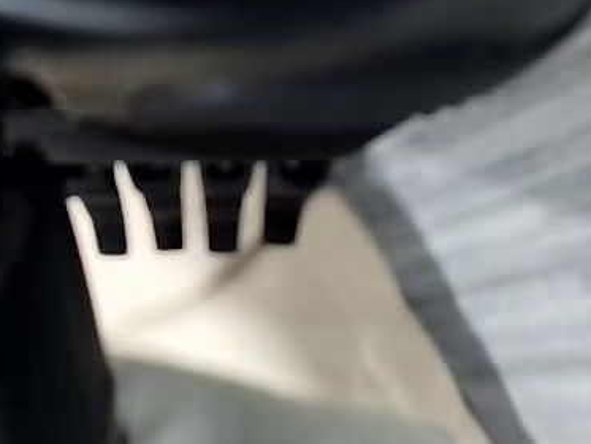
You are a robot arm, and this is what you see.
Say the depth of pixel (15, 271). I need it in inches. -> approximately 2.5 inches
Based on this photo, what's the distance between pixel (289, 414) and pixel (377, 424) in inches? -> approximately 1.4 inches
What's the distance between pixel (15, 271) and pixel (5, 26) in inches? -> approximately 1.4 inches
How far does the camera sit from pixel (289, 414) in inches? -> approximately 5.9 inches
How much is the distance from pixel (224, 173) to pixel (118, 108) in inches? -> approximately 2.8 inches
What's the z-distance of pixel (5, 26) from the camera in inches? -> approximately 1.8 inches
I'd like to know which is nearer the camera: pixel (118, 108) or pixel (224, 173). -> pixel (118, 108)
